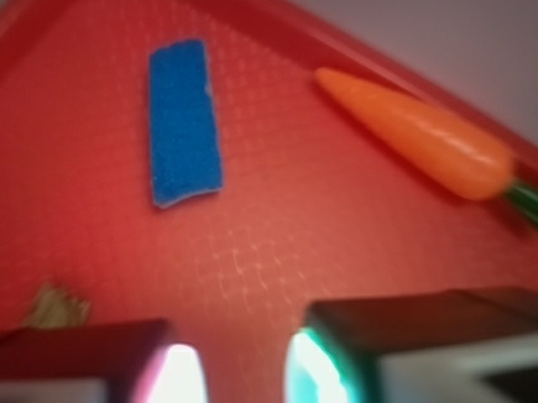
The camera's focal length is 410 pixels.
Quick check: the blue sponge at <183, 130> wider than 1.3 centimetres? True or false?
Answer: True.
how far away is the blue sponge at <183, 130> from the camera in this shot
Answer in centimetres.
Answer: 17.7 centimetres.
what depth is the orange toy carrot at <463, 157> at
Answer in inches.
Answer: 6.8 inches.
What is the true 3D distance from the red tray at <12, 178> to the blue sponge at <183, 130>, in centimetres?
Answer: 7.7 centimetres.
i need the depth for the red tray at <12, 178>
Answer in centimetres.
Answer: 17.3 centimetres.
